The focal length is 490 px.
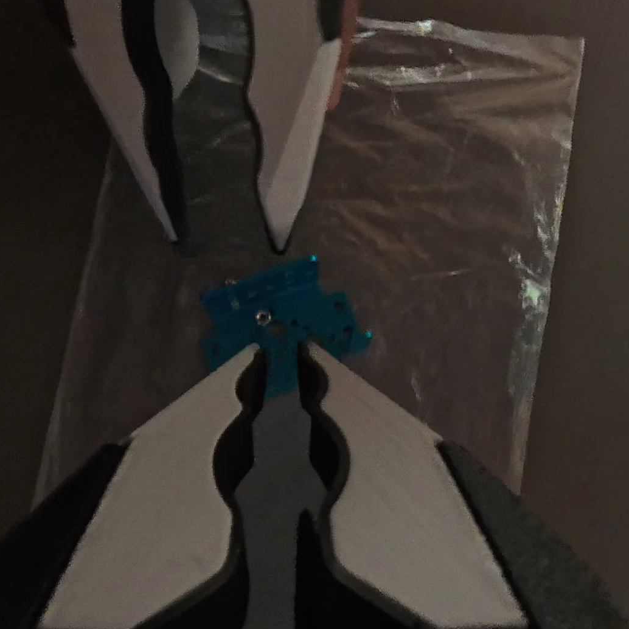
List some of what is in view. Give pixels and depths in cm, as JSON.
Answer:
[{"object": "bracket", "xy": [272, 306], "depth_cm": 17.6}, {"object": "bag", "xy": [430, 192], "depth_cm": 20.2}]

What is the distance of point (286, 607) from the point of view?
160 millimetres

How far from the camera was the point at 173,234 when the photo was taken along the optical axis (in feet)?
0.604

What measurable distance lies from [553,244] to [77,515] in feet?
0.613

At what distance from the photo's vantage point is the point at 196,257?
194mm

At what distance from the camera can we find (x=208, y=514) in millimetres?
74

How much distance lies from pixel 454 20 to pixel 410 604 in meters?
0.224

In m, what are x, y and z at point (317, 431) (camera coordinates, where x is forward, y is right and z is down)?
(0.100, 0.000, 0.025)

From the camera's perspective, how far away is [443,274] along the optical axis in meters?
0.194

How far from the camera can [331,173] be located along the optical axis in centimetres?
20.4

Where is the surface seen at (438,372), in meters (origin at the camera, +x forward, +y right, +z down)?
(0.184, 0.045, 0.023)

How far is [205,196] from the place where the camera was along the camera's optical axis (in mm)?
200

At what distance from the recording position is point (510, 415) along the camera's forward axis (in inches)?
7.08
